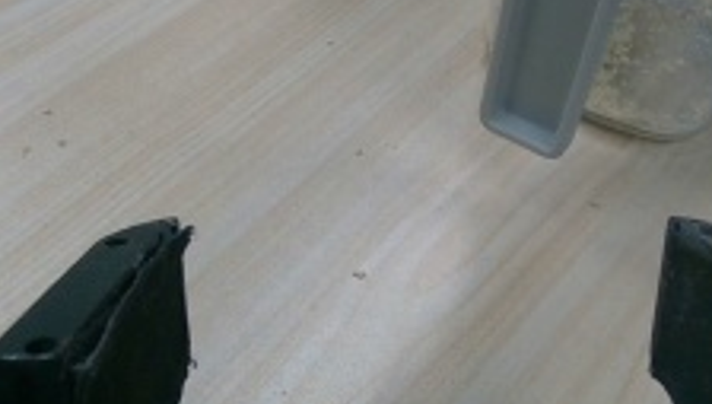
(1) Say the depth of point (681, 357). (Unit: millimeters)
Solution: 92 mm
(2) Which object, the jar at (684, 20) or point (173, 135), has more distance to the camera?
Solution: point (173, 135)
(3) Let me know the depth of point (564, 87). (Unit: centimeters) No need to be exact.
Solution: 15 cm
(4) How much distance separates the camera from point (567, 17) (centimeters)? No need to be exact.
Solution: 14 cm
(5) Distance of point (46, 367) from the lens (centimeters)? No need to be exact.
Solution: 6 cm
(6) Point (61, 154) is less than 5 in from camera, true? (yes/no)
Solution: no
